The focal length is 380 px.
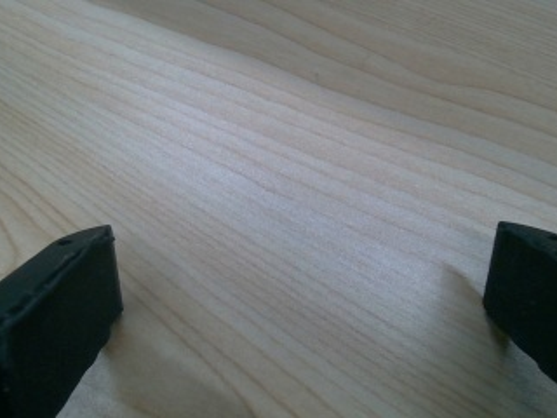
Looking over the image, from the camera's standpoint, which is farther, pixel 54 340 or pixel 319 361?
pixel 319 361

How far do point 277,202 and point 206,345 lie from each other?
0.045 meters

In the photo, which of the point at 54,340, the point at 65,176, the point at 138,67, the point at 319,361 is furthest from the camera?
the point at 138,67

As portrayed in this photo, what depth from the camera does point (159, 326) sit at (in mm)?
98

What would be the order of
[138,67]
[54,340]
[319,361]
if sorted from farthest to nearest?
[138,67], [319,361], [54,340]

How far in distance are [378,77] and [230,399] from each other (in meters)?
0.115

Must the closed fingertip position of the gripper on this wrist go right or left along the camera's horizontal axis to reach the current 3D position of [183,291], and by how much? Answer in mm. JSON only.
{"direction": "left", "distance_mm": 32}

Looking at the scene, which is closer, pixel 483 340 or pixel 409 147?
pixel 483 340

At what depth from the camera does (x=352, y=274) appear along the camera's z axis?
105mm

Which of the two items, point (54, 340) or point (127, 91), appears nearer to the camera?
point (54, 340)

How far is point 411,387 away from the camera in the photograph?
9.3 centimetres

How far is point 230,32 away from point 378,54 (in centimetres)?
5.8

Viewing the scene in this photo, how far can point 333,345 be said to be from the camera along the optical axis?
0.097 metres

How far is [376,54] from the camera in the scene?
0.469ft

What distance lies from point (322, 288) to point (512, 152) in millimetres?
79

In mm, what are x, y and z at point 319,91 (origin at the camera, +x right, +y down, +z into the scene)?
(14, -42, 134)

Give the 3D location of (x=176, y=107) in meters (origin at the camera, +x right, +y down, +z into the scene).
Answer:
(-0.035, -0.035, 0.130)

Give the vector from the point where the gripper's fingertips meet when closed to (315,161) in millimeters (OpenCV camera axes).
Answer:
(6, -22, 9)

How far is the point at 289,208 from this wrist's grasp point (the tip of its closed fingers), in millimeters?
7

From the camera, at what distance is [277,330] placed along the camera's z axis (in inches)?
3.88

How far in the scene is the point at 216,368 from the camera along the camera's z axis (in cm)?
9.4

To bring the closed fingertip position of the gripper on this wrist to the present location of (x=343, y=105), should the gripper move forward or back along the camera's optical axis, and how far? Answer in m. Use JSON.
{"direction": "forward", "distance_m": 0.019}

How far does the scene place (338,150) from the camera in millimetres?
123

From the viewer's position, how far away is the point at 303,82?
0.136m

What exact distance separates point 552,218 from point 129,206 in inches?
5.00

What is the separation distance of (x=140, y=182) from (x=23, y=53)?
0.254 ft

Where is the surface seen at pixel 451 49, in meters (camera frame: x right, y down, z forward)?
(0.066, -0.061, 0.145)
